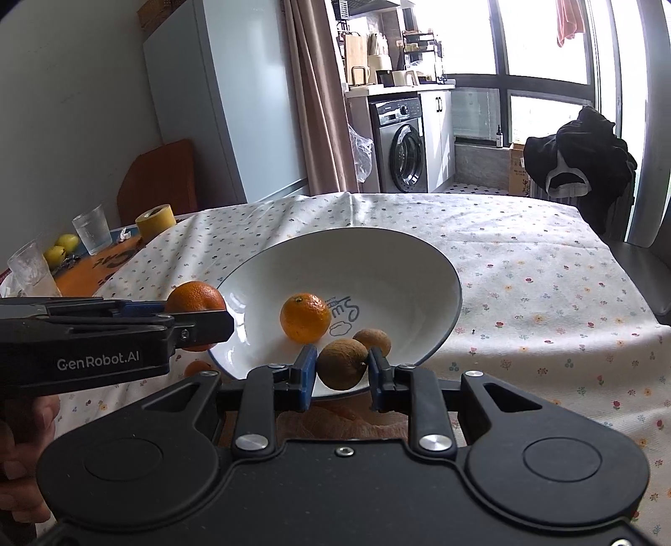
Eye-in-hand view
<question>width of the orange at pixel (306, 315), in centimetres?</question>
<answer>3.8 centimetres or so.</answer>
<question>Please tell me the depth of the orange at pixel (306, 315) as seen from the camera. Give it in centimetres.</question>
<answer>The depth is 22.8 centimetres.</answer>
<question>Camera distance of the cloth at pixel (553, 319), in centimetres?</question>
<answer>The cloth at pixel (553, 319) sits about 21.8 centimetres away.</answer>
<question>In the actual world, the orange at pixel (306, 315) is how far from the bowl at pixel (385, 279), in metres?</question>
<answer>Around 0.089 metres.</answer>
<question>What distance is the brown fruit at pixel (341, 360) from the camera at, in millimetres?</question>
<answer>Estimated at 128 millimetres.</answer>
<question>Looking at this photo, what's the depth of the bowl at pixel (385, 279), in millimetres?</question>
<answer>Depth: 283 millimetres.</answer>
